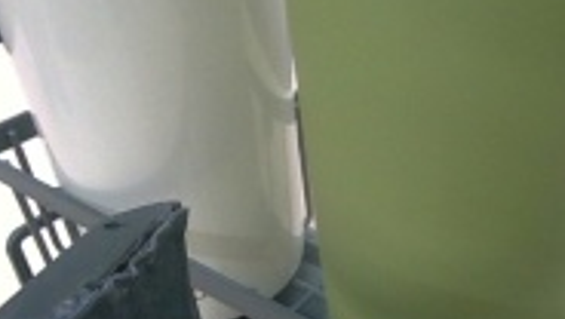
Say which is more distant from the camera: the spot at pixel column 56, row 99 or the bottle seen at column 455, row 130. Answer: the spot at pixel column 56, row 99
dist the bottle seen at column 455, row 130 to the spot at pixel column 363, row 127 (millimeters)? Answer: 19 millimeters
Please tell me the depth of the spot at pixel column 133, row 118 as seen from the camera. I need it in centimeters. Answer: 19 centimeters
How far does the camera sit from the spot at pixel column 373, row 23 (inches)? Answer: 5 inches
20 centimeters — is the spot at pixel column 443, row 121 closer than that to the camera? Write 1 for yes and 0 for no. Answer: 1
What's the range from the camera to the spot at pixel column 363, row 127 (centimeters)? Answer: 13 centimeters
